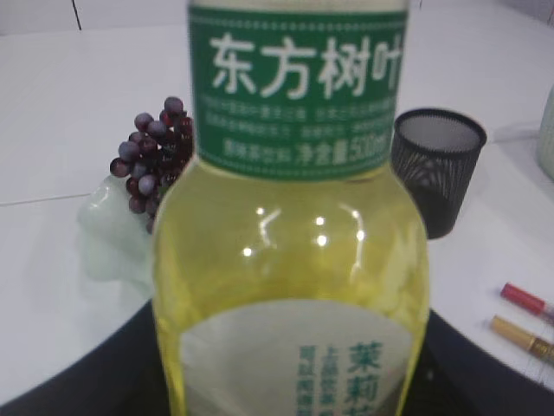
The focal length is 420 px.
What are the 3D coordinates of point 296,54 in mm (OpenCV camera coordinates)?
(3, -21, 65)

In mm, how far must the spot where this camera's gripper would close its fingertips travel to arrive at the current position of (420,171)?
306

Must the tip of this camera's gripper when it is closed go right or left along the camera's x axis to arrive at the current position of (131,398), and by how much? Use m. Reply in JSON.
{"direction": "left", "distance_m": 0.025}

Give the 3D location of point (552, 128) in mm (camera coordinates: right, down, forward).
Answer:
(322, -76, 503)

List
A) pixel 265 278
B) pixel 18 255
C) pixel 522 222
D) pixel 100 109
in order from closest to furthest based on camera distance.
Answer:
pixel 265 278
pixel 18 255
pixel 522 222
pixel 100 109

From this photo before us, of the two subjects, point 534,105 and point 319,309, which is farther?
point 534,105

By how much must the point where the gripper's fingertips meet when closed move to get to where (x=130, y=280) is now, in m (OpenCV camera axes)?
(-0.134, 0.046, 0.263)

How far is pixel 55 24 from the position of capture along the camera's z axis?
905mm

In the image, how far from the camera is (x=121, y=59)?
80.3 cm

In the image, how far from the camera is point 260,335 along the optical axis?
0.240 feet

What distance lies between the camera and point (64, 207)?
465 millimetres

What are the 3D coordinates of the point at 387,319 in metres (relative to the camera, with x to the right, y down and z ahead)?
(0.020, 0.023, 0.078)

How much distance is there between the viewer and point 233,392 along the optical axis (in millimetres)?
78

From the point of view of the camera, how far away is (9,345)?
1.093 ft

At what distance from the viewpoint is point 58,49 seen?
83.8 centimetres

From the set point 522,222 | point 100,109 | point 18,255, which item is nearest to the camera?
point 18,255

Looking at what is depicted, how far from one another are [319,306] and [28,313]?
1.200ft

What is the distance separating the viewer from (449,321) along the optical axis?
35.6 centimetres

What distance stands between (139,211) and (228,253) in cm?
35.0

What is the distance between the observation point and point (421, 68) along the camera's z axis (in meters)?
0.778

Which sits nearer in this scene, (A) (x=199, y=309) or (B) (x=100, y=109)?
(A) (x=199, y=309)

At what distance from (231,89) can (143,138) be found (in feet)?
1.144

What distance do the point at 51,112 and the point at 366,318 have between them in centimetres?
67.6

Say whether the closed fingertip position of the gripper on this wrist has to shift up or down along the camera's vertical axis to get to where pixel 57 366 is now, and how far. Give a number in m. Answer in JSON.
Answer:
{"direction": "down", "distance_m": 0.096}

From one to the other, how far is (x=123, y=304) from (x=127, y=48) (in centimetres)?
63.9

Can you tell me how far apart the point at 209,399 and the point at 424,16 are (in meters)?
1.118

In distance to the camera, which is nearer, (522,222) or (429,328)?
(429,328)
